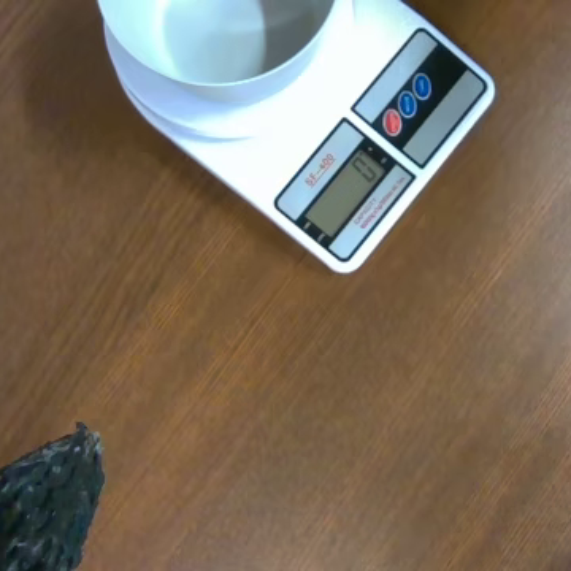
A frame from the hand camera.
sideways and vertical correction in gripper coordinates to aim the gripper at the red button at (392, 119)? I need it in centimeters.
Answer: 2.6 centimeters to the right and 2.6 centimeters up
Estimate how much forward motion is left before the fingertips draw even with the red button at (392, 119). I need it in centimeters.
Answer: 24.8 centimeters
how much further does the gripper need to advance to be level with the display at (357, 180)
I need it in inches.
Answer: 9.0 inches
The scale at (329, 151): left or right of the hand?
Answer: left
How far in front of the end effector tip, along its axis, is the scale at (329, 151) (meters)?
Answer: 0.235 meters
